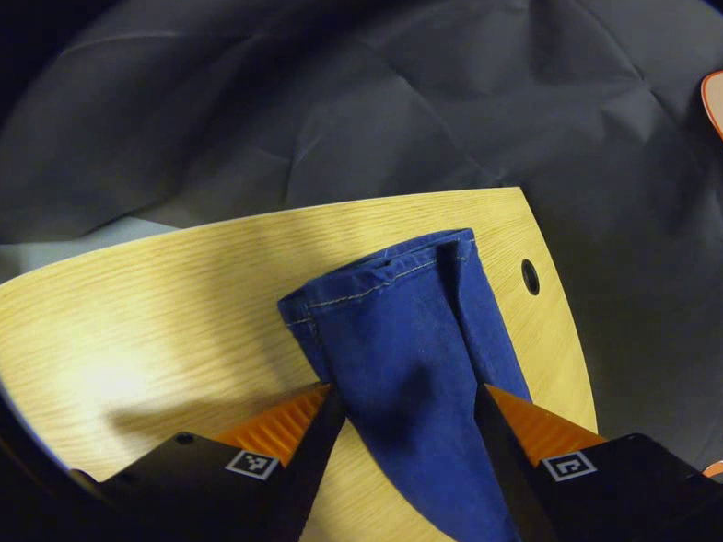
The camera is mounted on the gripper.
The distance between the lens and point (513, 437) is 0.071 m.
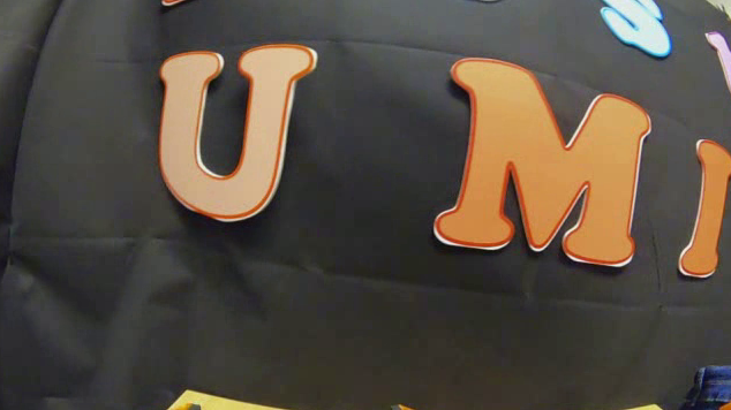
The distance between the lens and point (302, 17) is 0.478 m.
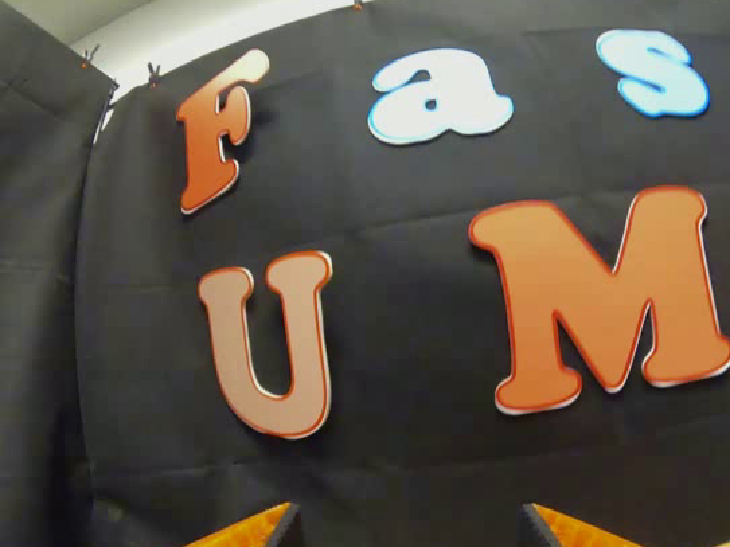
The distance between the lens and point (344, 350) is 0.592 m.
